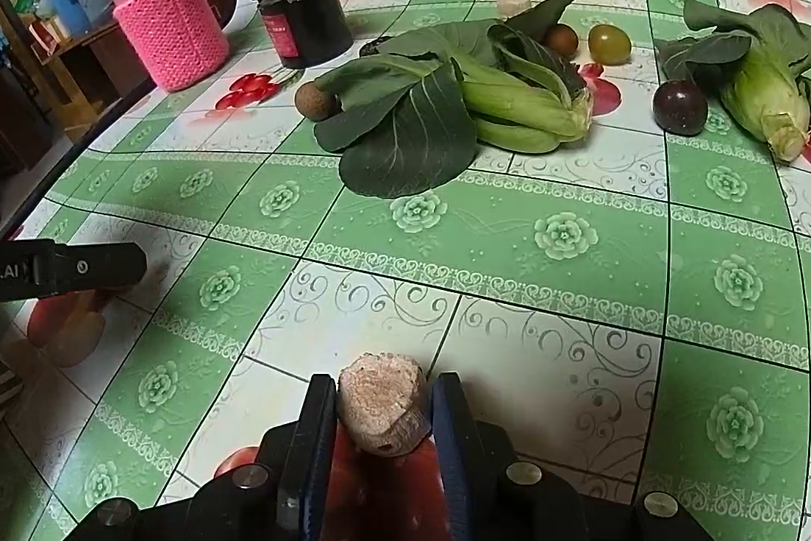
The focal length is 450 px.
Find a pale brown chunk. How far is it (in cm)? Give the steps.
Pixel: (381, 405)
Endpoints: (384, 353), (384, 456)
Size in the image = 456 - 353 = 103 px
True size: about 2.8 cm
Depth = focal length * true size / size in the image = 450 * 2.8 / 103 = 12.2 cm
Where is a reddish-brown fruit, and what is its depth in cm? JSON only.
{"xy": [560, 38], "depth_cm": 21.1}
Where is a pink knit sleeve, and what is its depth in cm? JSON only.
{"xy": [159, 10], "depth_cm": 29.1}
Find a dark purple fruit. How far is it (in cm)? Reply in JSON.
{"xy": [679, 106], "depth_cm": 15.7}
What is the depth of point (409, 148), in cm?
18.6
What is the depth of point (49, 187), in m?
0.319
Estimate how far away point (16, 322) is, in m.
0.221
